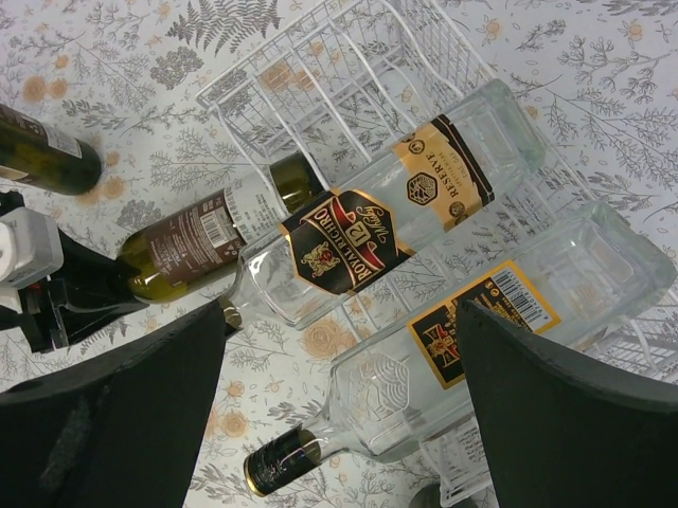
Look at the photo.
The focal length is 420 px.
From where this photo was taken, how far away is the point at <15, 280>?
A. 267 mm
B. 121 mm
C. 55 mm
A.

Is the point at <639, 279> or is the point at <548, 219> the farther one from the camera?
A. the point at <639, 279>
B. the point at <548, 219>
B.

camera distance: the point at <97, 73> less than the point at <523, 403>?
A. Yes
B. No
B.

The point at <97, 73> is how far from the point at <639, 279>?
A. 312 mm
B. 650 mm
B.

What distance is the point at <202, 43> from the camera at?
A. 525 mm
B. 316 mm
A.

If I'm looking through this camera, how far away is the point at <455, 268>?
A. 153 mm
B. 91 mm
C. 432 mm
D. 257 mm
C.

